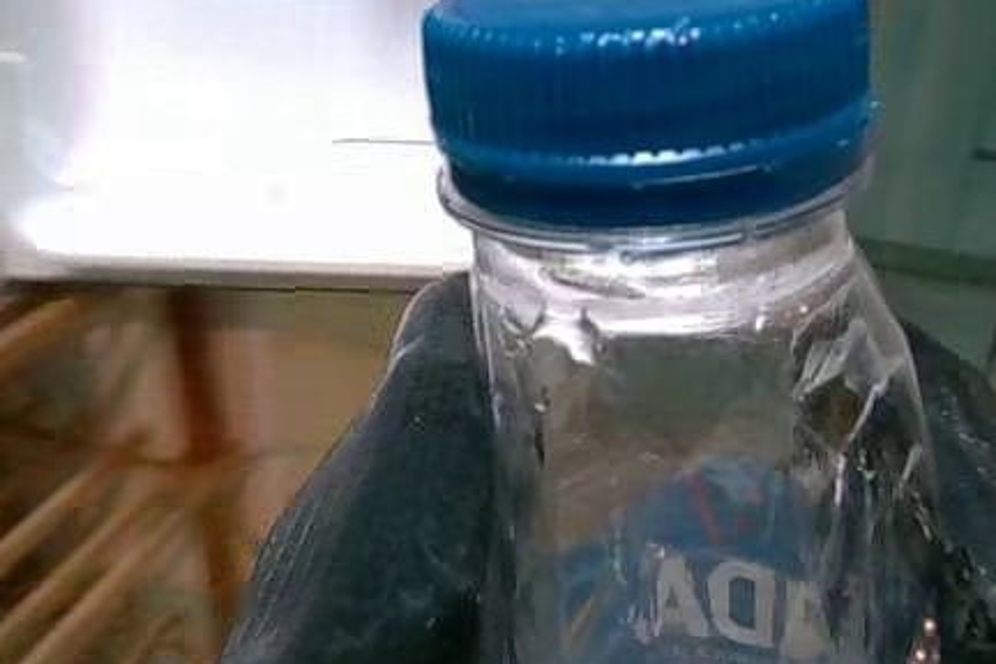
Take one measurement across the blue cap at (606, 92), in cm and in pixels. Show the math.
Real size: about 3.1 cm
Opposite edges: (432, 103), (867, 78)
Size in pixels = sqrt((867 - 432)^2 + (103 - 78)^2) = 436 px
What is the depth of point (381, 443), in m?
0.07
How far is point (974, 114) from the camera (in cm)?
100.3
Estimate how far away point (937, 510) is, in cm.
6.4
